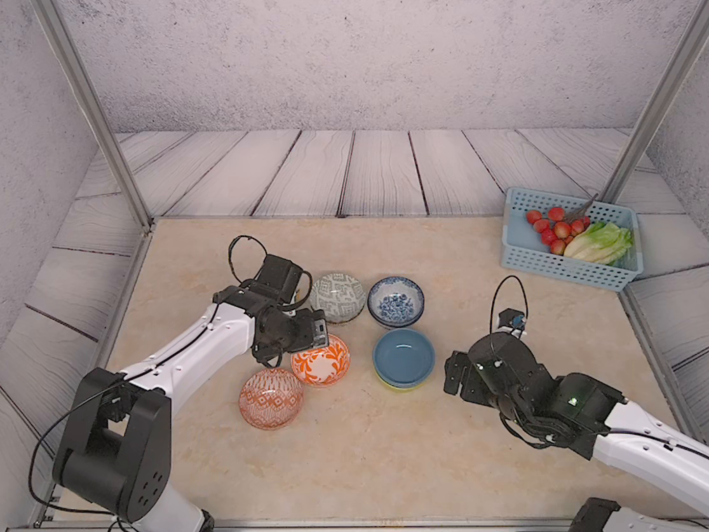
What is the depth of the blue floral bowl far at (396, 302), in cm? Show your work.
Physical size ≈ 12.2 cm
Edge pixels: (368, 302), (425, 302)
Apparent size = 425 - 368 = 57 px
Focal length ≈ 480 px
Depth = focal length × physical size / apparent size = 480 × 12.2 / 57 = 102.7 cm
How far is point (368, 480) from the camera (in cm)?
82.9
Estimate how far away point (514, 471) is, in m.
0.836
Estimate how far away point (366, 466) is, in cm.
84.5
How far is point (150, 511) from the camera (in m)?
0.476
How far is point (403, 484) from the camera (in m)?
0.826
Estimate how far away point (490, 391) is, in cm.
61.8
